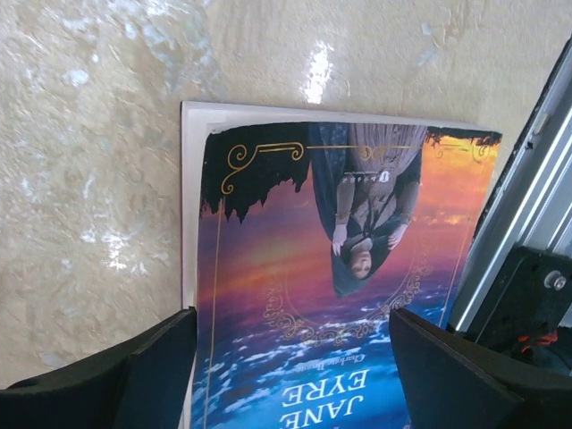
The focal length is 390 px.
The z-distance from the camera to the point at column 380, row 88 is 181mm.
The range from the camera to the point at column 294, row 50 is 164mm.
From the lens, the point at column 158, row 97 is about 157mm away.
